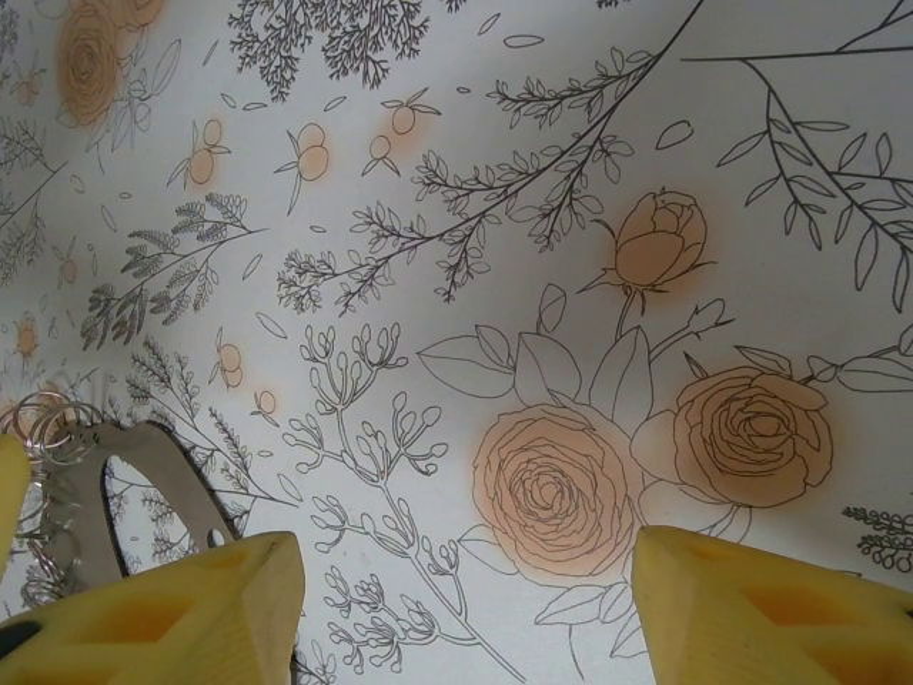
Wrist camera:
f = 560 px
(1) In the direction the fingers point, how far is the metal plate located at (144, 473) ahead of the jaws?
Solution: 9.2 cm or so.
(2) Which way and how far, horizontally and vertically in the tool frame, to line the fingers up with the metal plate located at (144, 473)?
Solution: The gripper should go 11.4 cm to the left and 5.5 cm down.
